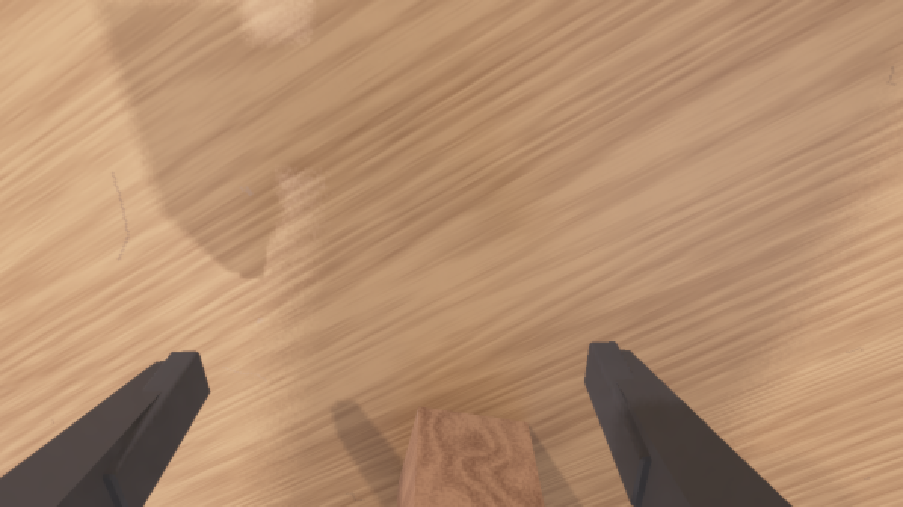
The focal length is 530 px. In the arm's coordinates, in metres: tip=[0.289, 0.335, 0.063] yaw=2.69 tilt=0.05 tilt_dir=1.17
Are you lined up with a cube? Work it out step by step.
Cube: pixel (468, 482)
Where the gripper would land: (407, 281)
Error right in the image: about 0.016 m
Error up in the image: about -0.049 m
Image right, in the arm's axes = (cos(yaw), sin(yaw)) = (cos(2.69), sin(2.69)) = (-0.900, 0.436)
Image up, in the arm's axes = (-sin(yaw), cos(yaw)) = (-0.436, -0.900)
Move = error right * image right + error up * image up = 0.016 * (-0.900, 0.436) + (-0.049) * (-0.436, -0.900) = (0.007, 0.051) m
New position = tip + move = (0.289, 0.335) + (0.007, 0.051) = (0.296, 0.386) m
Length of the move = sqrt(0.007^2 + 0.051^2) = 0.051 m
Lined up (within 0.02 m)? 0.051 >= 0.02, so no
